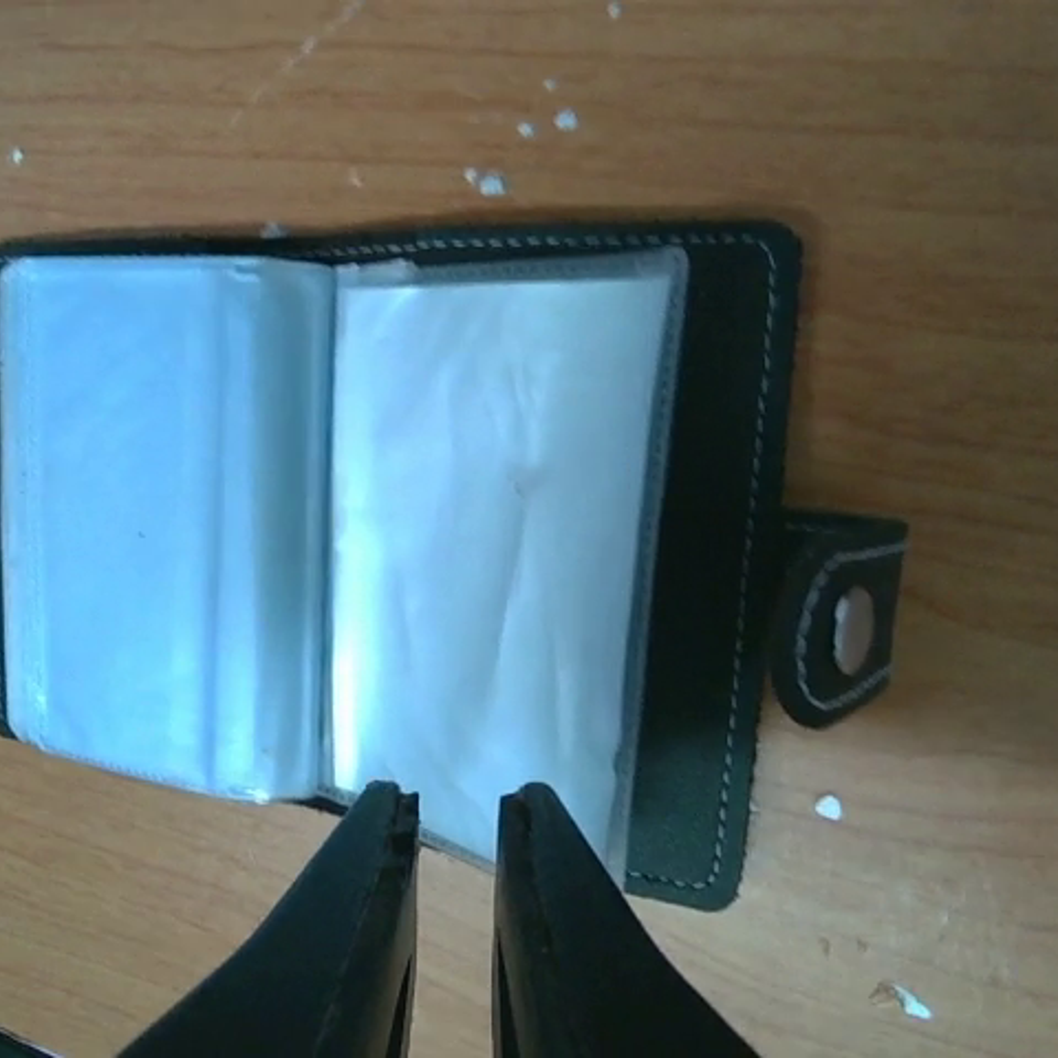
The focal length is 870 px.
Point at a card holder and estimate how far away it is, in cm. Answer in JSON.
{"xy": [413, 508], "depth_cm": 14.2}
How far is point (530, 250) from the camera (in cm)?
13.4
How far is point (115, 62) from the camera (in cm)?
16.4
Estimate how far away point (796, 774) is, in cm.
13.4
